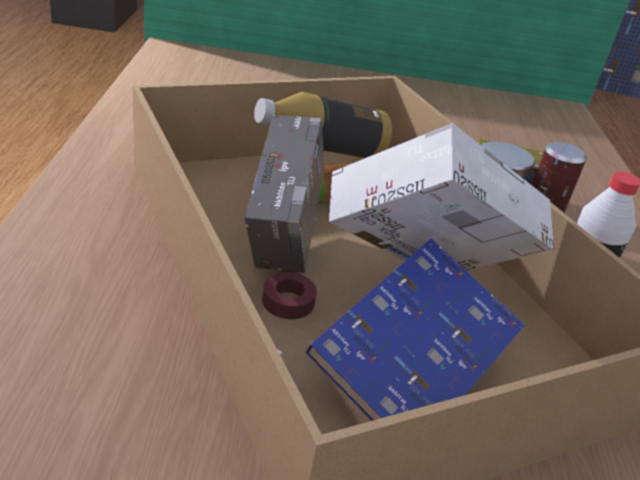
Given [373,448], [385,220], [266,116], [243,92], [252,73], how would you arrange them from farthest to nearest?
1. [252,73]
2. [243,92]
3. [266,116]
4. [385,220]
5. [373,448]

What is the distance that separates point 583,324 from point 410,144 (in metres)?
0.292

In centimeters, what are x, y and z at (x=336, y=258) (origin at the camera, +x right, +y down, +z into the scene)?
(2.0, 2.3, 83.4)

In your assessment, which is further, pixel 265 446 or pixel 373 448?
pixel 265 446

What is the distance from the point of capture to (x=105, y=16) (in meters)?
3.549

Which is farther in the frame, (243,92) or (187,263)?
(243,92)

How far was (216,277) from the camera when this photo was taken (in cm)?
63.2

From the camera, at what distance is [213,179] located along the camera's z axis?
947mm

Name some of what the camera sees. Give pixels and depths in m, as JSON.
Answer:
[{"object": "book", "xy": [415, 337], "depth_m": 0.644}]

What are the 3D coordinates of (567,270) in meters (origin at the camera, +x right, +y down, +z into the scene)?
(0.279, 0.034, 0.763)

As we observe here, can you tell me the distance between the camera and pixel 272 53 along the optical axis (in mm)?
1383

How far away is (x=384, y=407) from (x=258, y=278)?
0.809 feet

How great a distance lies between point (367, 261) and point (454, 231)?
0.159 meters

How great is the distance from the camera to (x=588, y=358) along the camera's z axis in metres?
0.746

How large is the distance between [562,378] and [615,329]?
0.202 m

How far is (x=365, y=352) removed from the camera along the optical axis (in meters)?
0.621

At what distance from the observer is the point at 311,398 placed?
25.33 inches

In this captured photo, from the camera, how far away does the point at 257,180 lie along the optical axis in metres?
0.754
